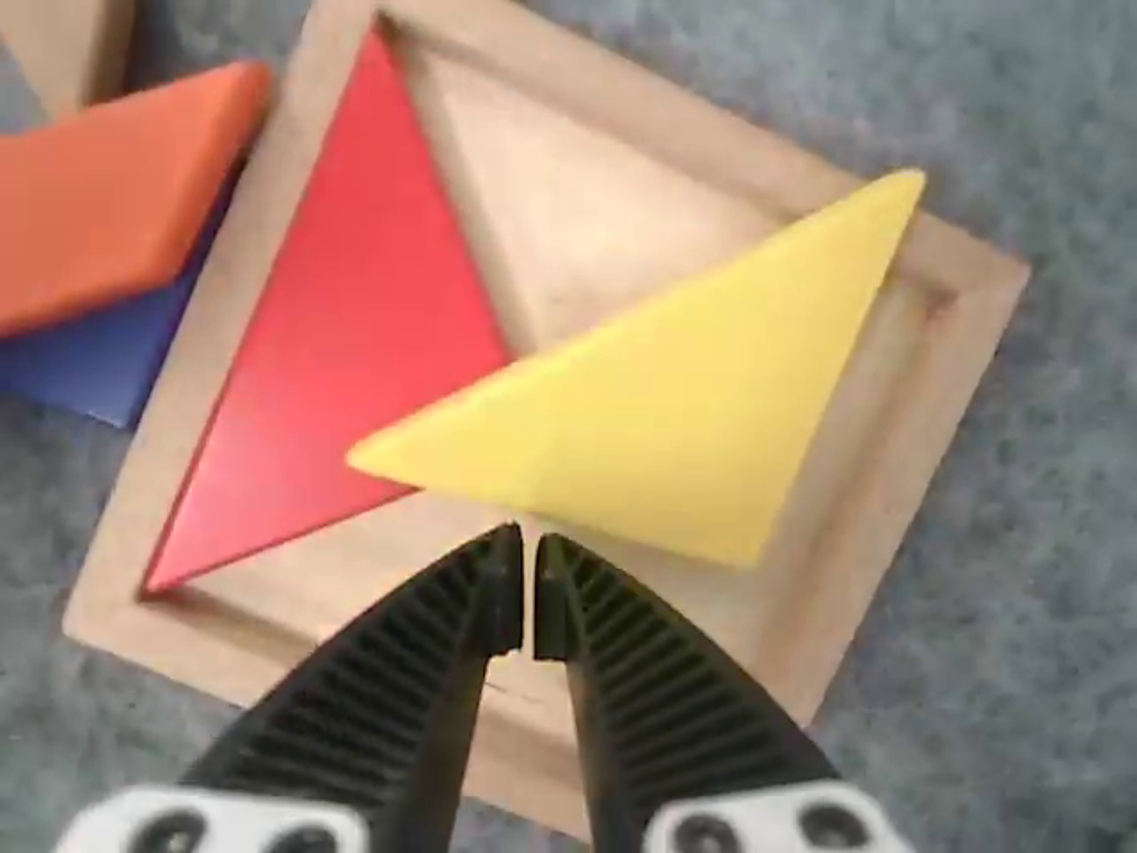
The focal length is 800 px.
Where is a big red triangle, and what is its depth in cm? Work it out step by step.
Position in the image: (336, 393)
Endpoints: (258, 308), (455, 388)
Span in the image = √((455 − 258)² + (388 − 308)²) = 213 px
Physical span ≈ 3.6 cm
Distance = focal length × physical span / span in the image = 800 × 3.6 / 213 = 13.5 cm
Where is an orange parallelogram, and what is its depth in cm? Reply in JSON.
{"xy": [105, 176], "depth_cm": 12.4}
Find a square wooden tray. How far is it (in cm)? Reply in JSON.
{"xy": [125, 631], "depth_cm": 13.8}
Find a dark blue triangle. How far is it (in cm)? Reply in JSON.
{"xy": [91, 366], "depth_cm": 13.5}
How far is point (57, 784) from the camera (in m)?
0.15
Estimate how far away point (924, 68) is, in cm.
14.1
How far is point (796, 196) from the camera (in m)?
0.13
